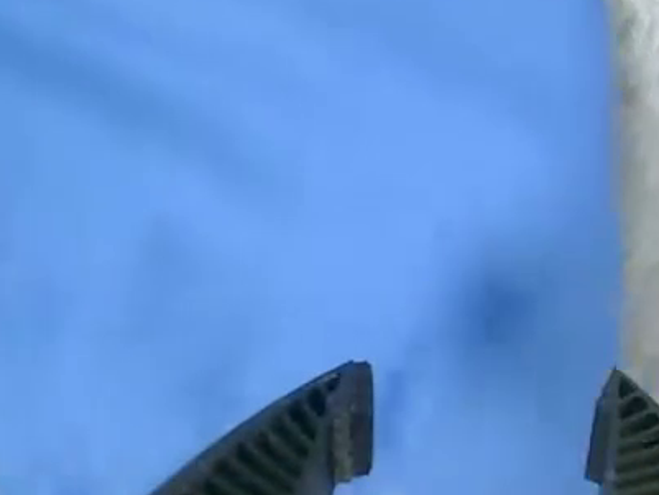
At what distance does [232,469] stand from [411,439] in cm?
11.5

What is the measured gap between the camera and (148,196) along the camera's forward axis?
191mm

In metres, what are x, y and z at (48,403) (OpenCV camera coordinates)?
(-0.074, 0.041, 0.206)

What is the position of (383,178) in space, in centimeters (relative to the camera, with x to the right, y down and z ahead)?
(1.4, -1.8, 18.9)

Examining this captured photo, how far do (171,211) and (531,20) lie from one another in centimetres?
10.1

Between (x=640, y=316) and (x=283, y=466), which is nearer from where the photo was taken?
(x=283, y=466)

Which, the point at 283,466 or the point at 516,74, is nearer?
the point at 283,466

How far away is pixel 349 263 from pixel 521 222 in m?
0.047

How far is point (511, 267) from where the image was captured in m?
0.194

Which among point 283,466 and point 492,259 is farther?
point 492,259

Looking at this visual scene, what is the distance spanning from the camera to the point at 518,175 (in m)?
0.188

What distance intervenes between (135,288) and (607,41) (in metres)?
0.135

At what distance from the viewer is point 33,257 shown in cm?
19.5

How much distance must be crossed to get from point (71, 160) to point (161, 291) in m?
0.038

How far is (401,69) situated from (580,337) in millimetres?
88

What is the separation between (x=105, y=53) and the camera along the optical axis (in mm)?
182

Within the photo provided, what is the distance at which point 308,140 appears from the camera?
0.186m

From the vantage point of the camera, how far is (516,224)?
0.191 metres

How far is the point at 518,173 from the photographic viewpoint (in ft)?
0.617

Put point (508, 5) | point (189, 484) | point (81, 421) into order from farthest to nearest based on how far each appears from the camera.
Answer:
point (81, 421) > point (508, 5) > point (189, 484)

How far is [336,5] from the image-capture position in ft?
0.585

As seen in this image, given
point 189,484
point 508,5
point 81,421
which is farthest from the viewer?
point 81,421

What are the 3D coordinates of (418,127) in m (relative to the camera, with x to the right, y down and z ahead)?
(0.022, -0.030, 0.185)
